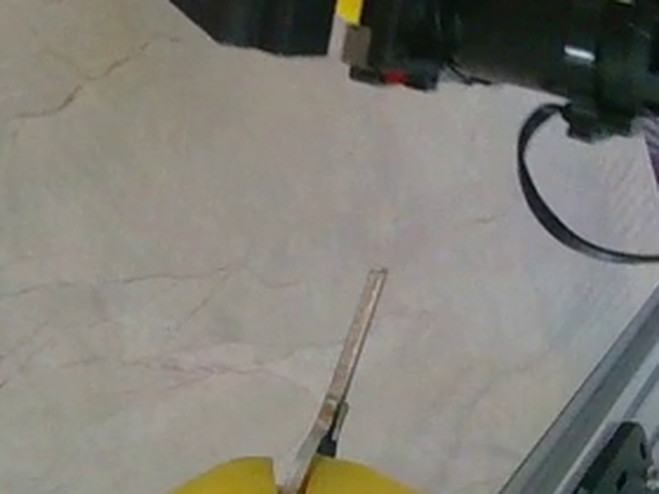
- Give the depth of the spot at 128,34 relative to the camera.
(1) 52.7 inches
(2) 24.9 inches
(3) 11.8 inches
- (3) 11.8 inches
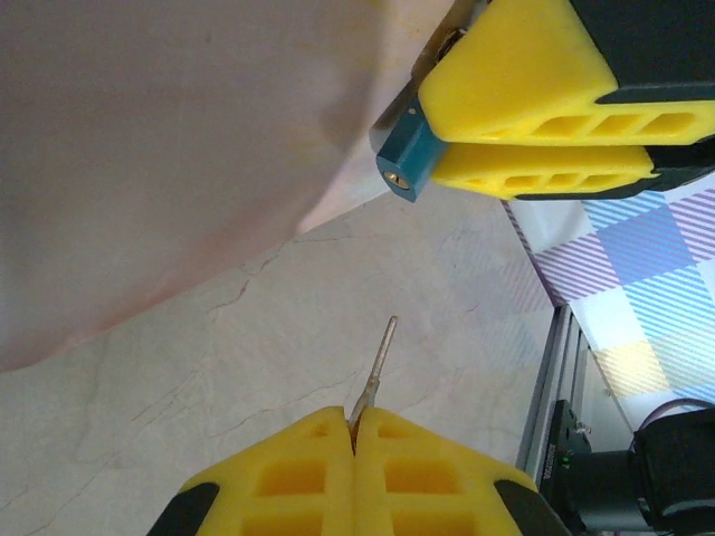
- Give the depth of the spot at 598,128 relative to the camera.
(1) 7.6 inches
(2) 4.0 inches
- (2) 4.0 inches
